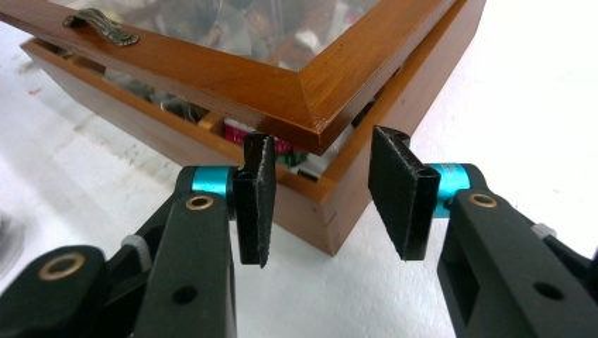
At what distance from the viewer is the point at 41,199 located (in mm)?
195

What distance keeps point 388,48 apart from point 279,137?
0.166ft

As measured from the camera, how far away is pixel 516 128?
164 millimetres

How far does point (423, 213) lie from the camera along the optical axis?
7.7 centimetres

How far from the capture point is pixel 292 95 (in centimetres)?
9.7

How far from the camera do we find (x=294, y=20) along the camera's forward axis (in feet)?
0.558

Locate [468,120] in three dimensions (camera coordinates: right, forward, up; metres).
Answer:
(0.097, 0.173, 0.027)

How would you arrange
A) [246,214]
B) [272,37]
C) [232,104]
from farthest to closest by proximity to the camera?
[272,37] > [232,104] > [246,214]

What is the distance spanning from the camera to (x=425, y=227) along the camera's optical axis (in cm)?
7.9

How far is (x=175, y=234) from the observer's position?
0.061m

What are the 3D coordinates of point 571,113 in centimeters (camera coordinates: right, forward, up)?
(14.7, 16.3, 3.0)

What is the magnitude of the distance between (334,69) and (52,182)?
8.13 inches

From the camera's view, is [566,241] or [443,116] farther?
[443,116]

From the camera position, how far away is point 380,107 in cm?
11.9

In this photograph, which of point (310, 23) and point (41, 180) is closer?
point (310, 23)

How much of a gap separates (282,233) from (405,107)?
3.24 inches

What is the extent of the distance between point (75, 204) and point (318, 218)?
0.535ft

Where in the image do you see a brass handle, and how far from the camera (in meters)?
[99,26], 0.154 meters
